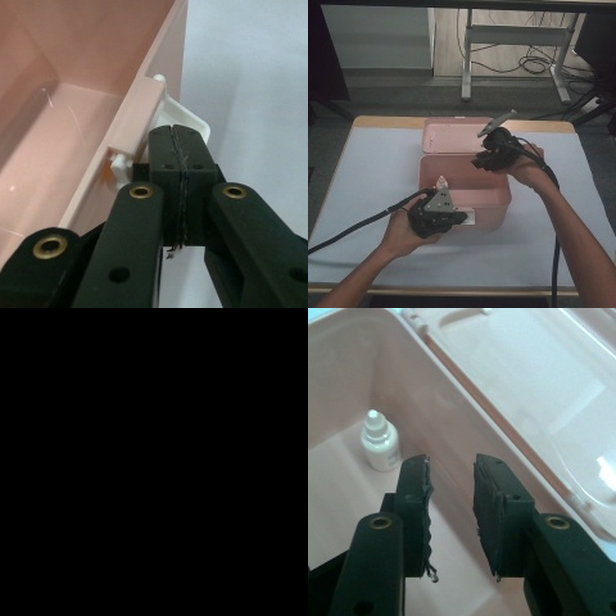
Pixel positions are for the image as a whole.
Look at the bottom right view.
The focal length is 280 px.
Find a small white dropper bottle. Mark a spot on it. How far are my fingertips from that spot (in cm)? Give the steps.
Where the fingertips would meet: at (450, 478), depth ≈ 11.2 cm
Small white dropper bottle: at (379, 443), depth ≈ 21.9 cm
Ahead = object depth - fingertip depth = 21.9 - 11.2 = 10.7 cm
Right of the fingertips ≈ -4.7 cm
Down from the fingertips ≈ -2.1 cm
Straight-line distance = √(ahead² + right² + down²) = √(10.7² + (-4.7)² + (-2.1)²) = 11.9 cm
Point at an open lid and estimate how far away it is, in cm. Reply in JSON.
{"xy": [567, 404], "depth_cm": 21.0}
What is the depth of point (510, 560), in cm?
7.8
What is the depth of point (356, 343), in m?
0.202
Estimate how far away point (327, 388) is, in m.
0.224
